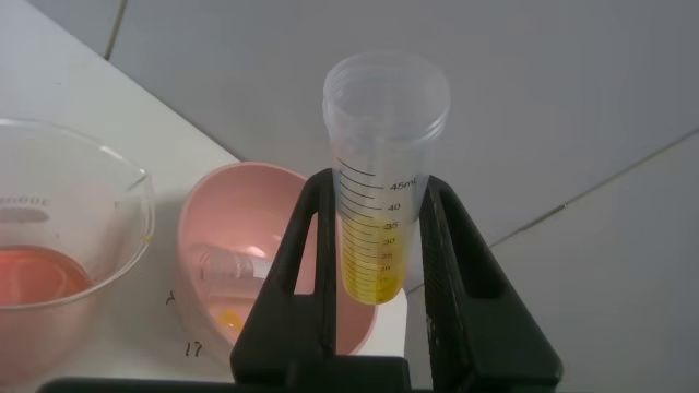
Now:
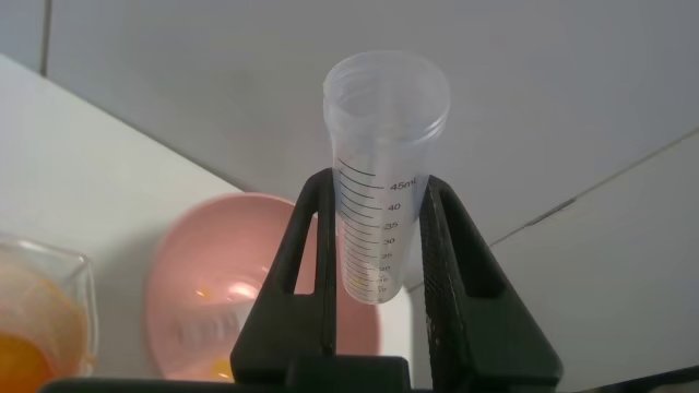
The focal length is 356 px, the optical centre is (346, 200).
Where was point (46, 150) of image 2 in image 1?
[102, 117]
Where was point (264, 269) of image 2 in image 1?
[275, 236]
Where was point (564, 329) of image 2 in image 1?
[555, 345]
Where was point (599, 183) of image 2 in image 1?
[583, 191]
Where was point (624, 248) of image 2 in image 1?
[610, 259]
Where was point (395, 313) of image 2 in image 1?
[394, 312]
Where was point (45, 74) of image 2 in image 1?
[108, 59]
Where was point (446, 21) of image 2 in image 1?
[448, 33]
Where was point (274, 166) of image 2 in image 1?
[292, 156]
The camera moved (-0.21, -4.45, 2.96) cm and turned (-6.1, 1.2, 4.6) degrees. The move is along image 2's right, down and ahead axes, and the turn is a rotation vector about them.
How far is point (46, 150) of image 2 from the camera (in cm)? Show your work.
In image 1: (102, 117)
Lens distortion: small
Corrected for the turn = (102, 117) rotated by (6.1, -1.2, -4.6) degrees = (76, 96)
Parallax in y = 96 - 150 = -54 px
Pixels from centre = 96 - 200 = -104 px
Depth = (focal length * move down - pixels from centre * move ahead) / parallax = (356 * (-4.45) - (-104) * 2.96) / (-54) = (-1584.2 - (-307.84)) / (-54) = -1276.36 / (-54) = 23.6 cm
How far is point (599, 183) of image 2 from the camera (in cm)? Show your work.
In image 1: (583, 191)
Lens distortion: small
Corrected for the turn = (583, 191) rotated by (6.1, -1.2, -4.6) degrees = (572, 135)
Parallax in y = 135 - 183 = -48 px
Pixels from centre = 135 - 200 = -65 px
Depth = (focal length * move down - pixels from centre * move ahead) / parallax = (356 * (-4.45) - (-65) * 2.96) / (-48) = (-1584.2 - (-192.4)) / (-48) = -1391.8 / (-48) = 29.0 cm
